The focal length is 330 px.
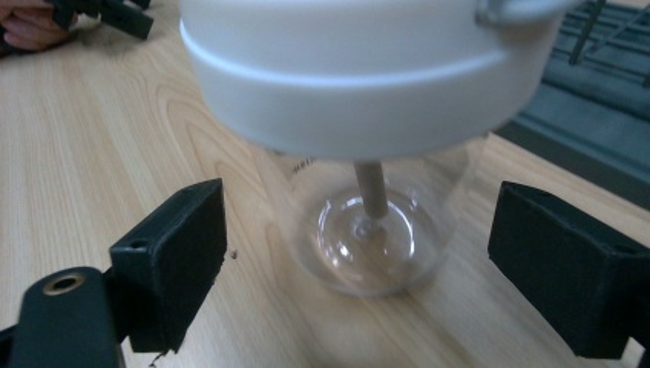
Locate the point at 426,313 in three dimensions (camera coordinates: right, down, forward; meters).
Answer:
(0.040, 0.050, 0.129)

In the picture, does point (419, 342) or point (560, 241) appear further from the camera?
point (419, 342)

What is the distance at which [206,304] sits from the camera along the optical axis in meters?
0.140

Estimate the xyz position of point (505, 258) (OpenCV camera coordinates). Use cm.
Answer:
(4.7, 1.9, 8.6)

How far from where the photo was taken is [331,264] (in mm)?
142

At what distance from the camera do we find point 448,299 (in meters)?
0.131

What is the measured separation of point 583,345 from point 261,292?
0.360 ft

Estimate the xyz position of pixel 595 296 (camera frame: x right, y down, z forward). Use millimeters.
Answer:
(51, 21, 62)

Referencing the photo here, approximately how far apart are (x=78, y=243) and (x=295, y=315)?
12.1 cm

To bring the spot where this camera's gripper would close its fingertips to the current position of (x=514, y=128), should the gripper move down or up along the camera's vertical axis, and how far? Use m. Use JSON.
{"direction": "up", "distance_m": 0.036}

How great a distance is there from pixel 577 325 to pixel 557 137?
0.413 ft

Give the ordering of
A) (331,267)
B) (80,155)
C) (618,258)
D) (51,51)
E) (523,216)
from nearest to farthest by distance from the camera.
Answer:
(618,258), (523,216), (331,267), (80,155), (51,51)

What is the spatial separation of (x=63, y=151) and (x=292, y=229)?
0.593ft

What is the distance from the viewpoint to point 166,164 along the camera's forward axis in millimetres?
202

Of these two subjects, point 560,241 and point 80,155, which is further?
point 80,155

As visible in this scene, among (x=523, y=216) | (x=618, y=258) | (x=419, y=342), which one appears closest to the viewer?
(x=618, y=258)

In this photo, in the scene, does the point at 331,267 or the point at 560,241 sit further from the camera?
the point at 331,267

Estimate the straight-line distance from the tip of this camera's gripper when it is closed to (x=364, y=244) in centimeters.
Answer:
4.0

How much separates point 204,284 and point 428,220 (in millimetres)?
109

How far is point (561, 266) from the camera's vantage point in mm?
69

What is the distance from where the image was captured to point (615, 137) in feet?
0.501

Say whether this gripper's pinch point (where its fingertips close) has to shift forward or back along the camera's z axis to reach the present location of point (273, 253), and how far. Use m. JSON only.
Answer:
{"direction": "forward", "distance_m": 0.040}

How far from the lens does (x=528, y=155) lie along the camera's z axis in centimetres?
17.5

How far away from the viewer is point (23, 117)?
0.257 m

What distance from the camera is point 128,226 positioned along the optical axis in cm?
17.3

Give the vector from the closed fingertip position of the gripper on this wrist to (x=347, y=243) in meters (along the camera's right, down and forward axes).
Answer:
(0.001, 0.020, 0.035)

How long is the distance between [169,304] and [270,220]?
101mm
